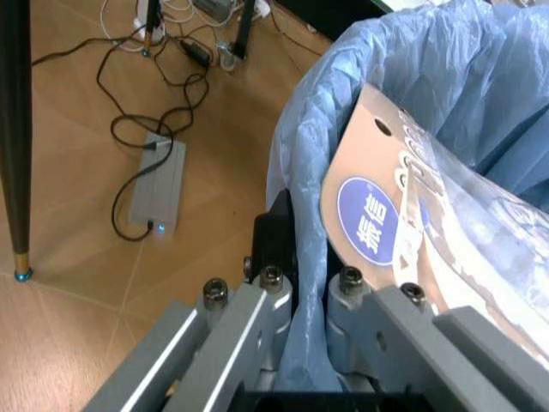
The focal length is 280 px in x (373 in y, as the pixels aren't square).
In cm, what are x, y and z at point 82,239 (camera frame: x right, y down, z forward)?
(-52.0, 6.3, 75.5)

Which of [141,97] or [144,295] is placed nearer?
[144,295]

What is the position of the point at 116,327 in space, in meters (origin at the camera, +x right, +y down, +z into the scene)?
(-0.401, 0.230, 0.709)

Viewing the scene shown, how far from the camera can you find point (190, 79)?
3.872 ft

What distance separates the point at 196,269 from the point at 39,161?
19.76 inches

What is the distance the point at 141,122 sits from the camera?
0.988 m

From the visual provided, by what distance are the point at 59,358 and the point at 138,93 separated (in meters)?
0.701

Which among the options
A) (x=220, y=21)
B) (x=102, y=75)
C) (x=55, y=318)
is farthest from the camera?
(x=220, y=21)

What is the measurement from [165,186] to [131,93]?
346 mm

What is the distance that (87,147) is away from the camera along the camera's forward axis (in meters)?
0.862

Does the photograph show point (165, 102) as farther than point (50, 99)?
Yes

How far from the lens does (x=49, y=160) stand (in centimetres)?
79.9

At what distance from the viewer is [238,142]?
116.4 cm

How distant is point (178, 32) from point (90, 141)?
609 mm

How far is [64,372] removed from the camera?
0.631 metres

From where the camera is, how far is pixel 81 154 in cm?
84.5

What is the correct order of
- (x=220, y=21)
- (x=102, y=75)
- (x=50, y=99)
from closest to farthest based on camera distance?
(x=50, y=99), (x=102, y=75), (x=220, y=21)

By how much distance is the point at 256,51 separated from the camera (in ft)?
4.896

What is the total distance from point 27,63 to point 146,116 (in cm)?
64.9

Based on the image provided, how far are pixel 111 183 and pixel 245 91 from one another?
2.282 feet

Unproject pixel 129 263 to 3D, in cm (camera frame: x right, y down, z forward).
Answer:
(-40.5, 11.7, 78.5)

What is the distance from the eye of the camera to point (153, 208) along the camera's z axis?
842 millimetres

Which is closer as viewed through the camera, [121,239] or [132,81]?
[121,239]
